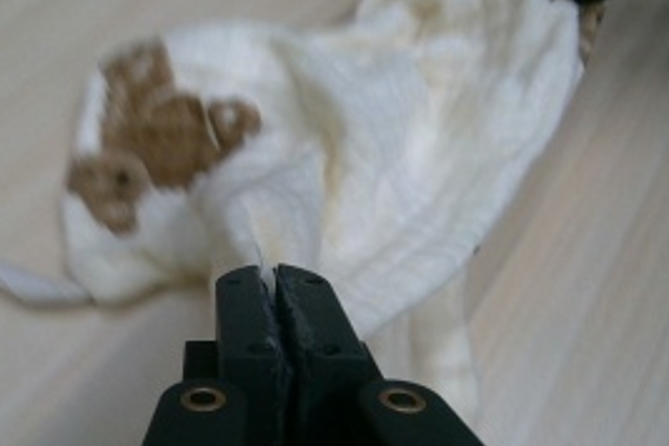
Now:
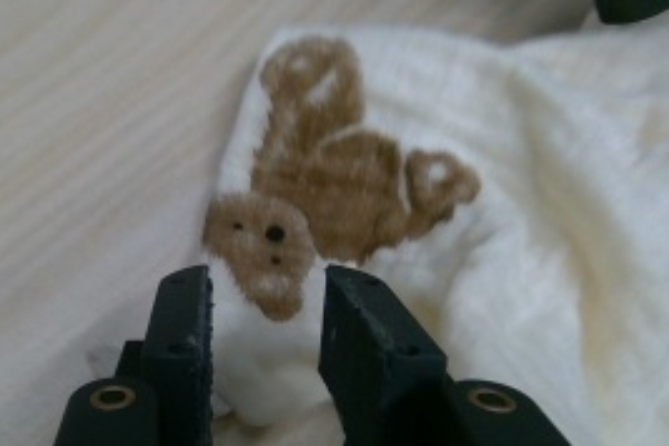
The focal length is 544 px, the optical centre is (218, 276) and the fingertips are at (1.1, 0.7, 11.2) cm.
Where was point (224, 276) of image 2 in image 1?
[83, 212]
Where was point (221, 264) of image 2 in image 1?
[80, 204]
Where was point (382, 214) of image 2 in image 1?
[199, 152]
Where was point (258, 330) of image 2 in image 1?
[107, 243]
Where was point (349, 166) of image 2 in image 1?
[172, 122]
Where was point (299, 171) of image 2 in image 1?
[135, 129]
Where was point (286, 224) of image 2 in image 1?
[129, 169]
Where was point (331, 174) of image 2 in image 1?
[160, 129]
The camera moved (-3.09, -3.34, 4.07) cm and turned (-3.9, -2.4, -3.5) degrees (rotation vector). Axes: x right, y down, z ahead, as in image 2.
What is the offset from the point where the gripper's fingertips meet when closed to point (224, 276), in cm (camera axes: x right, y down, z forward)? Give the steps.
Same point in image 1: (83, 212)
Lens distortion: small
With the camera's turn undone = (83, 212) rotated by (3.9, 2.4, 3.5) degrees = (111, 167)
Shift in x = 111 - 224 = -113 px
Pixels from centre = 111 - 218 = -107 px
Depth = (focal length * move right - pixels from centre * move ahead) / shift = (544 * (-3.09) - (-107) * 4.07) / (-113) = (-1680.96 - (-435.49)) / (-113) = -1245.47 / (-113) = 11.0 cm
Right of the camera = (x - centre x) * depth / focal length = (224 - 218) * 11.0 / 544 = 0.1 cm
Down from the camera = (y - centre y) * depth / focal length = (276 - 276) * 11.0 / 544 = 0.0 cm
From the fingertips = (right, down, depth) - fingertips = (0.1, 0.0, 11.0) - (1.1, 0.7, 11.2) = (-1.0, -0.7, -0.2) cm
Between the fingers? yes
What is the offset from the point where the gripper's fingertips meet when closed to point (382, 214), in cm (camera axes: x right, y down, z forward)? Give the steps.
Same point in image 1: (199, 152)
Lens distortion: small
With the camera's turn undone = (199, 152) rotated by (3.9, 2.4, 3.5) degrees = (231, 112)
Shift in x = 231 - 382 = -151 px
Pixels from centre = 231 - 218 = 13 px
Depth = (focal length * move right - pixels from centre * move ahead) / shift = (544 * (-3.09) - 13 * 4.07) / (-151) = (-1680.96 - 52.91) / (-151) = -1733.87 / (-151) = 11.5 cm
Right of the camera = (x - centre x) * depth / focal length = (382 - 218) * 11.5 / 544 = 3.5 cm
Down from the camera = (y - centre y) * depth / focal length = (214 - 276) * 11.5 / 544 = -1.3 cm
From the fingertips = (right, down, depth) - fingertips = (3.5, -1.3, 11.5) - (1.1, 0.7, 11.2) = (2.4, -2.0, 0.3) cm
Between the fingers? no
